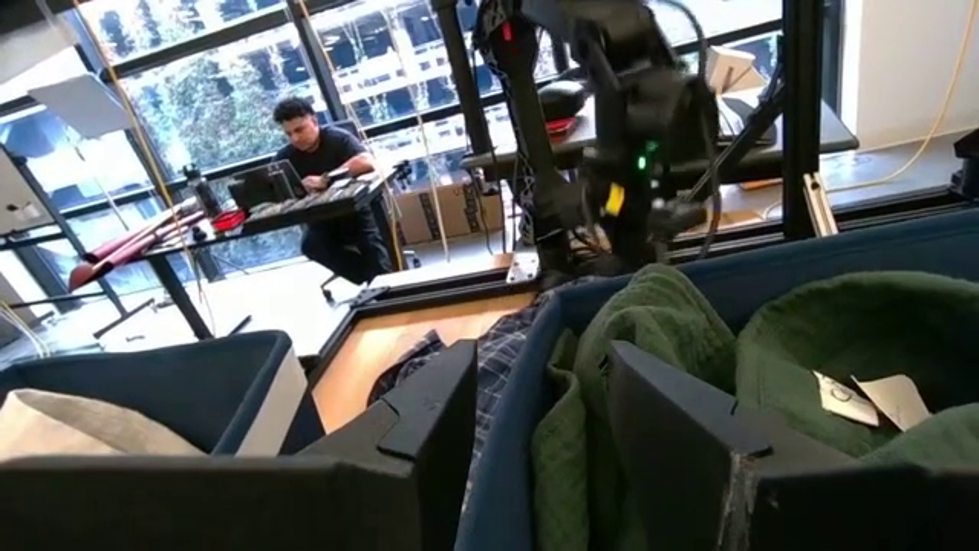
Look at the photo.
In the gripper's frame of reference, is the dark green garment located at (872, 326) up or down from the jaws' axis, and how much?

Down by 4.0 cm

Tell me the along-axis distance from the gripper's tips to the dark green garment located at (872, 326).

10.4 cm

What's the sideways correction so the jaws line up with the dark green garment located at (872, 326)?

Right by 16.0 cm

